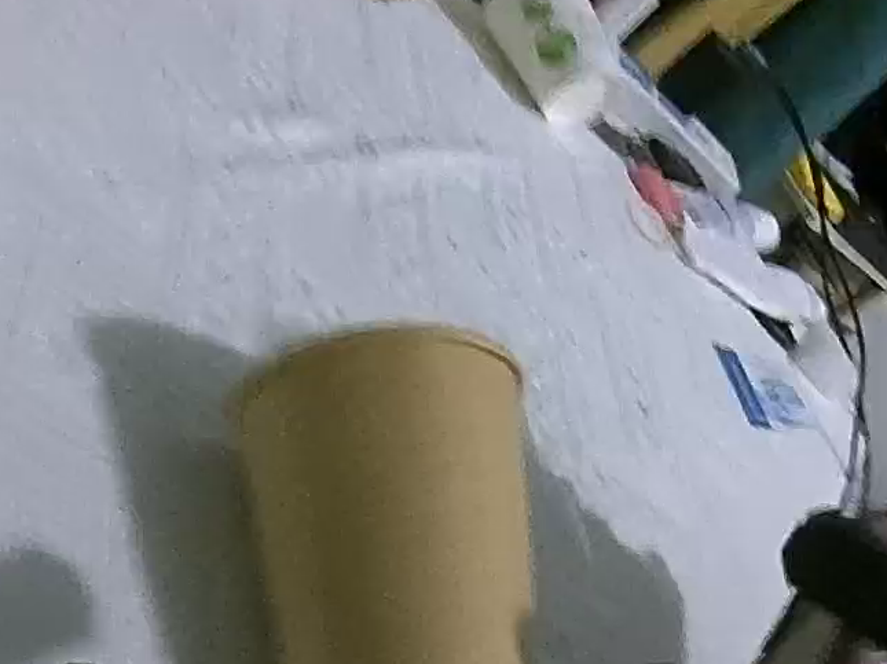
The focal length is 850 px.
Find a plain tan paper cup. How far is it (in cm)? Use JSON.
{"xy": [378, 444], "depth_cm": 17.1}
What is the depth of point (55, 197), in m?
0.222
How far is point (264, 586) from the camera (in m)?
0.203
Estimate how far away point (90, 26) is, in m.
0.269
